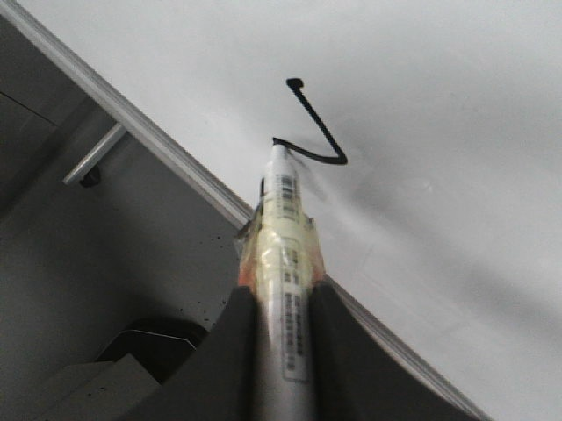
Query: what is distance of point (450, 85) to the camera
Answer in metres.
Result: 0.118m
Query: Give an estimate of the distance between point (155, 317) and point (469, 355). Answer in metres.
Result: 1.047m
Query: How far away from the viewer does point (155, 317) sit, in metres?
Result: 1.112m
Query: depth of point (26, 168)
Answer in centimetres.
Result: 118.1cm
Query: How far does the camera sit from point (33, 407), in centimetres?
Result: 70.1cm
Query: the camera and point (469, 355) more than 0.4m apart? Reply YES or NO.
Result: NO
